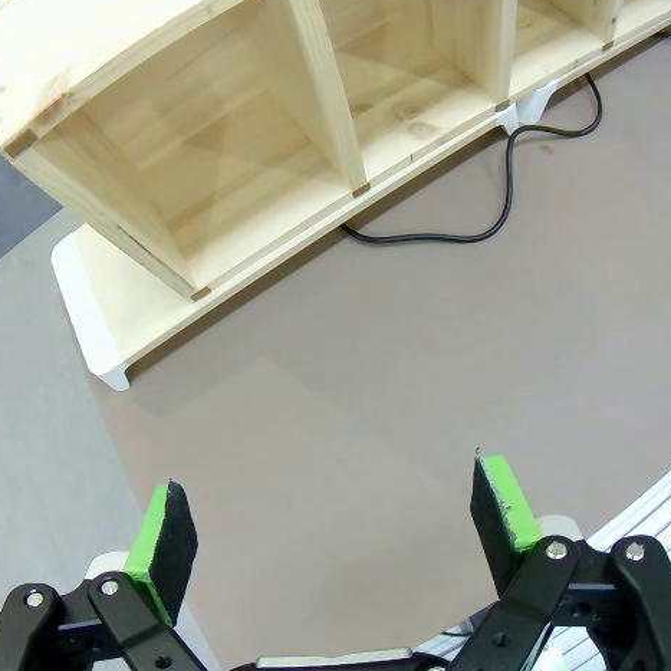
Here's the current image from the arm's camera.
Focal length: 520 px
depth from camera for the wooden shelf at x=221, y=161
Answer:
That's 54.3 cm.
